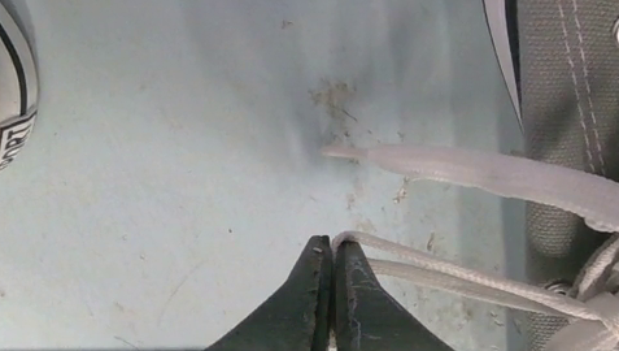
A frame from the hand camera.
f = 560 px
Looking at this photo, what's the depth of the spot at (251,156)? Around 17.1 centimeters.
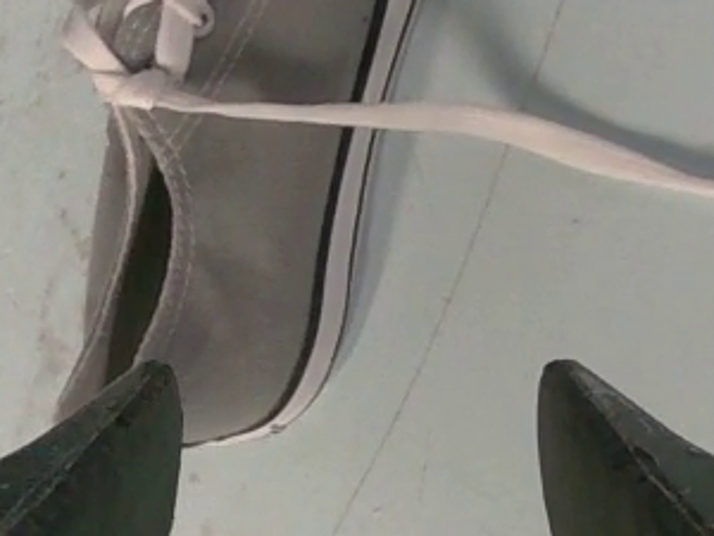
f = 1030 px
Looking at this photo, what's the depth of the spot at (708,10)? Around 26.3 centimeters.
